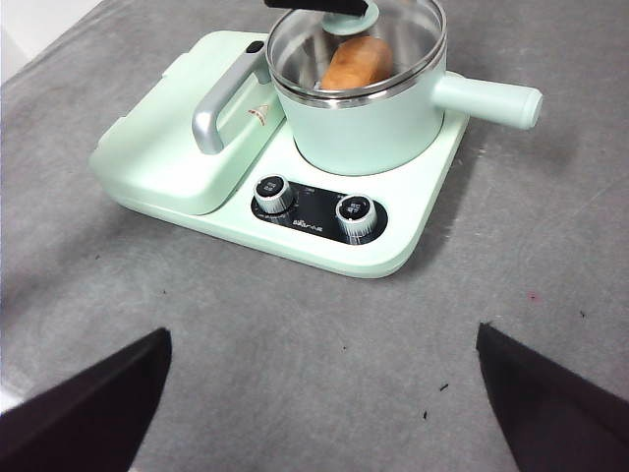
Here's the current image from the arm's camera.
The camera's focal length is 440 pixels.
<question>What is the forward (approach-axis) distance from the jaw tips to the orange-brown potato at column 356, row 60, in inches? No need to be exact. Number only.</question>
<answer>12</answer>
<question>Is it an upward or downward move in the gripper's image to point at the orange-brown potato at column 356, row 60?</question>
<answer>up</answer>
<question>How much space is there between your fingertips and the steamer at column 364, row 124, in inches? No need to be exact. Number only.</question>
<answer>11</answer>
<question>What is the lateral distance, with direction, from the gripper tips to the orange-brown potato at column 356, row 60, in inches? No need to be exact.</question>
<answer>right 1</answer>
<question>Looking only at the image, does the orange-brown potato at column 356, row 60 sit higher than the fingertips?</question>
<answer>yes</answer>
